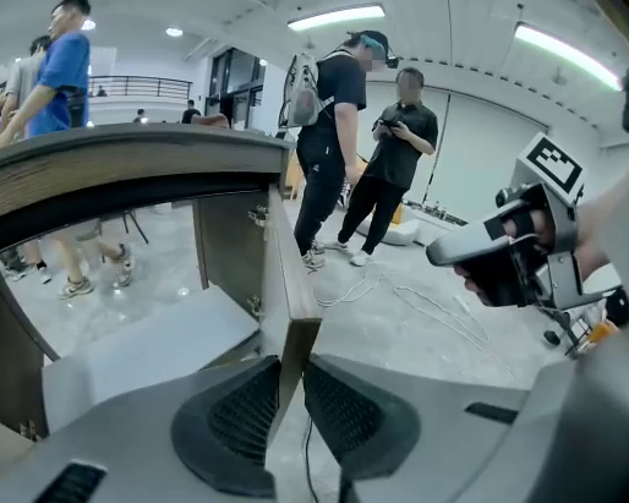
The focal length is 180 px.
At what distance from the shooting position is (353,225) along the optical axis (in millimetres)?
1645

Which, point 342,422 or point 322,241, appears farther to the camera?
point 322,241

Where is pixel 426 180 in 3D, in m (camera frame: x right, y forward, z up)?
(2.028, 3.066, 1.284)

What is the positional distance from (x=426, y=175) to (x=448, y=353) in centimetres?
315.3

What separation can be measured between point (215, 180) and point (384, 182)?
1.31 meters

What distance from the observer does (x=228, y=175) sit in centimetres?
27.9

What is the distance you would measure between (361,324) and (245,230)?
81.8 centimetres

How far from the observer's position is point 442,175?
2.89 metres

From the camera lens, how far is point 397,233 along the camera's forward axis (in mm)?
2234

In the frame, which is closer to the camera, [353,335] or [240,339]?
[240,339]

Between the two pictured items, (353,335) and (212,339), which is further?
(353,335)

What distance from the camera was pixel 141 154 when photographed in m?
0.15

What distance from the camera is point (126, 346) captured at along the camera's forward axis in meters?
0.34

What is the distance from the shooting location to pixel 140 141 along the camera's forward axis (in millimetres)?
142

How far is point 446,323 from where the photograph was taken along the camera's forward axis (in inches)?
43.75

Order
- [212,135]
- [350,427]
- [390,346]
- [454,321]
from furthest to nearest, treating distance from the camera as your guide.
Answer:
[454,321], [390,346], [212,135], [350,427]

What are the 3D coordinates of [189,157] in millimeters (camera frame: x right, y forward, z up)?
(-165, 204, 133)

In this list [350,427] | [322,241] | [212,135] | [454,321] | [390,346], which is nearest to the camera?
[350,427]

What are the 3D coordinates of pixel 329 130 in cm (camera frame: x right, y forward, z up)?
(9.1, 87.2, 62.1)

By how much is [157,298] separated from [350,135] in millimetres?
1320

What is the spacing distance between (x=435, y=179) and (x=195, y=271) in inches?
148.85

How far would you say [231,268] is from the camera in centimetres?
58.9

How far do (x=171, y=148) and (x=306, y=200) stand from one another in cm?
96.2
